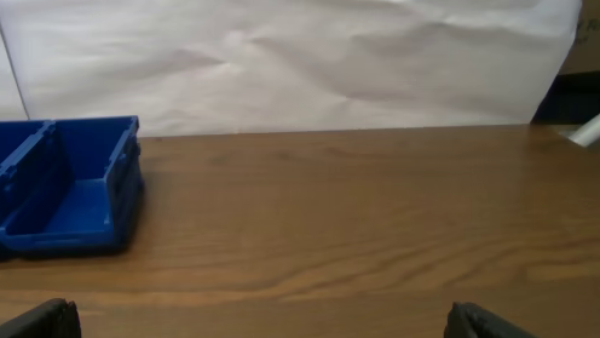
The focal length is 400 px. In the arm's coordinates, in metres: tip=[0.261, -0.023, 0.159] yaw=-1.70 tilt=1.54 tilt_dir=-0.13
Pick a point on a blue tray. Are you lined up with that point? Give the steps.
Blue tray: at (28, 185)
Going straight down, the gripper lands: below the image
Gap right in the image ≈ -0.233 m
Gap up in the image ≈ 0.247 m
Image right, in the arm's axes = (cos(yaw), sin(yaw)) = (cos(-1.70), sin(-1.70)) = (-0.129, -0.992)
Image up, in the arm's axes = (-sin(yaw), cos(yaw)) = (0.992, -0.129)
Move = gap right * image right + gap up * image up = -0.233 * (-0.129, -0.992) + 0.247 * (0.992, -0.129) = (0.275, 0.199) m
Goal = tip + move = (0.261, -0.023) + (0.275, 0.199) = (0.536, 0.176) m
Distance to move = sqrt(0.275^2 + 0.199^2) = 0.339 m
Lined up (within 0.02 m)? 0.339 >= 0.02, so no
